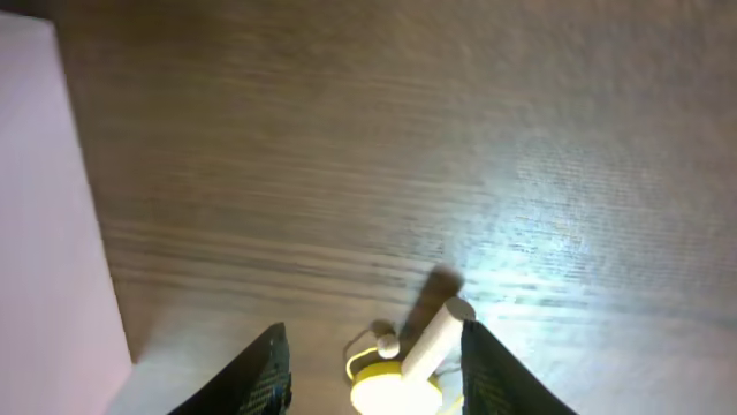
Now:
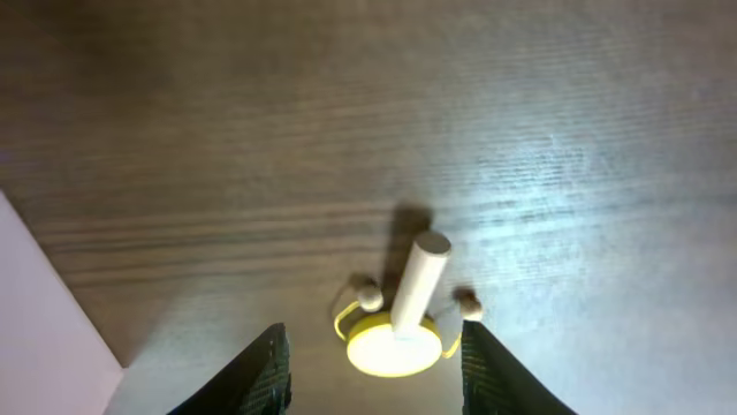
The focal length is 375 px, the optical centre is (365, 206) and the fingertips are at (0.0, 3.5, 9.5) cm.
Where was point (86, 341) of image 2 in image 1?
[113, 333]
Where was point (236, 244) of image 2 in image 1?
[280, 273]
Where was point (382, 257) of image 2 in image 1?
[407, 311]
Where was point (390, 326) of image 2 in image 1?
[400, 376]
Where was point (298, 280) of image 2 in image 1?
[326, 316]
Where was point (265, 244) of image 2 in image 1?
[307, 278]
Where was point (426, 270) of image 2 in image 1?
[447, 331]
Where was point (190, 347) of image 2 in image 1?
[203, 357]
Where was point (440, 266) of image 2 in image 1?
[461, 331]
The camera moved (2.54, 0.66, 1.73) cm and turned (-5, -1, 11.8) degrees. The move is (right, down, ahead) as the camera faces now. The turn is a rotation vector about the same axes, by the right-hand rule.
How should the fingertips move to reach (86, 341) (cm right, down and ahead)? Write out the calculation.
Same point in image 1: (113, 333)
Lens distortion: small
Without the rotation = (113, 333) rotated by (5, 1, -11.8) degrees = (156, 342)
Disparity in x = 156 - 86 = 70 px
Pixels from centre = 156 - 365 = -209 px
Depth = (focal length * move right - pixels from centre * move ahead) / disparity = (375 * 2.54 - (-209) * 1.73) / 70 = (952.5 - (-361.57)) / 70 = 1314.07 / 70 = 18.8 cm
Right of the camera: about -14.2 cm
Down from the camera: about 6.9 cm
Offset = (right, down, depth) - fingertips = (-14.2, 6.9, 18.8) - (0.0, 3.5, 9.5) = (-14.2, 3.4, 9.3) cm
Between the fingers? no
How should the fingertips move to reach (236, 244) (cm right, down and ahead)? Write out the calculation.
Same point in image 1: (280, 273)
Lens distortion: small
Without the rotation = (280, 273) rotated by (5, 1, -11.8) degrees = (300, 255)
Disparity in x = 300 - 236 = 64 px
Pixels from centre = 300 - 365 = -65 px
Depth = (focal length * move right - pixels from centre * move ahead) / disparity = (375 * 2.54 - (-65) * 1.73) / 64 = (952.5 - (-112.45)) / 64 = 1064.95 / 64 = 16.6 cm
Right of the camera = (x - centre x) * depth / focal length = (236 - 365) * 16.6 / 375 = -5.7 cm
Down from the camera = (y - centre y) * depth / focal length = (244 - 206) * 16.6 / 375 = 1.7 cm
Offset = (right, down, depth) - fingertips = (-5.7, 1.7, 16.6) - (0.0, 3.5, 9.5) = (-5.7, -1.8, 7.1) cm
Between the fingers? no
